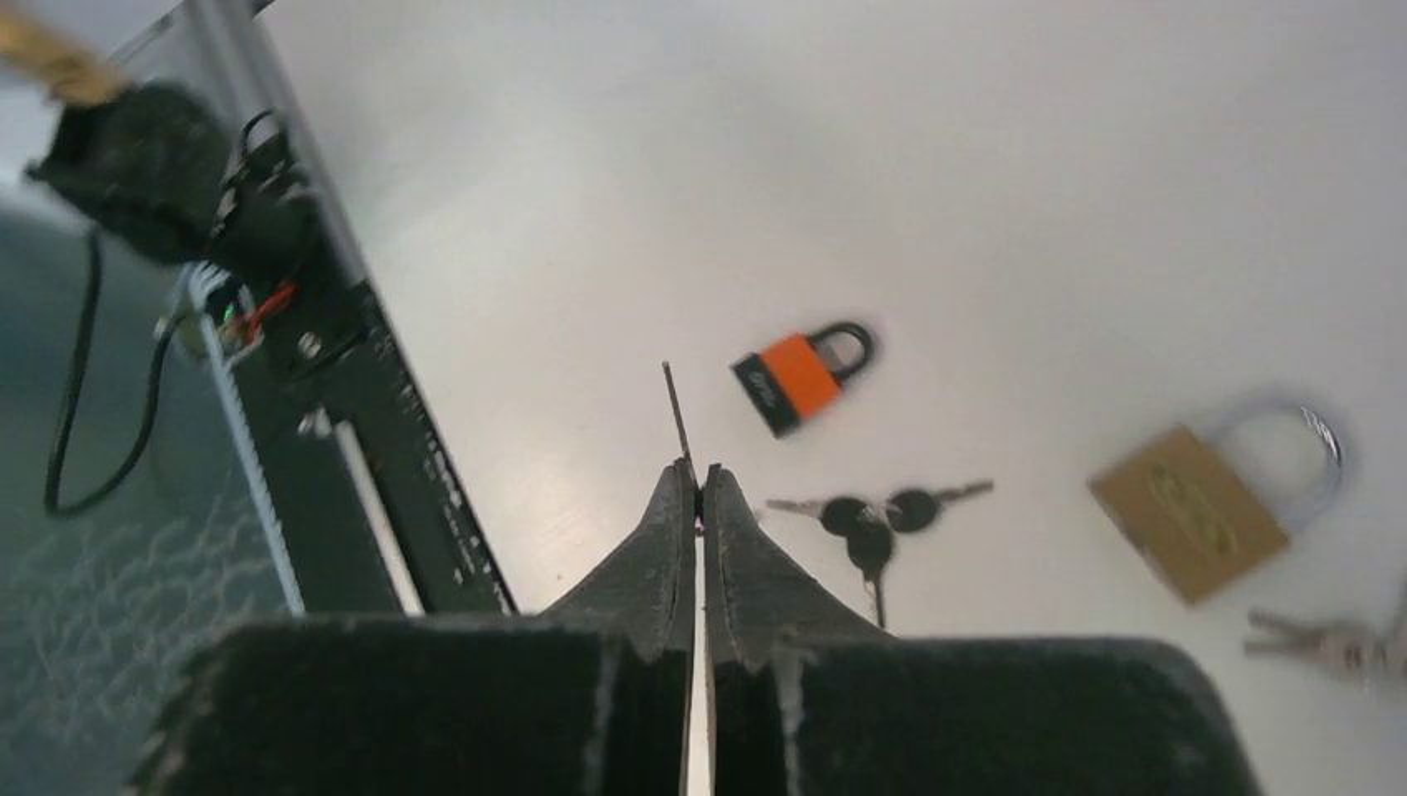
Input: So how far away from us is the key @ x=916, y=506 in this picture?
Output: About 35.6cm
Input: Length of the padlock @ x=1203, y=529?
Output: About 10.6cm
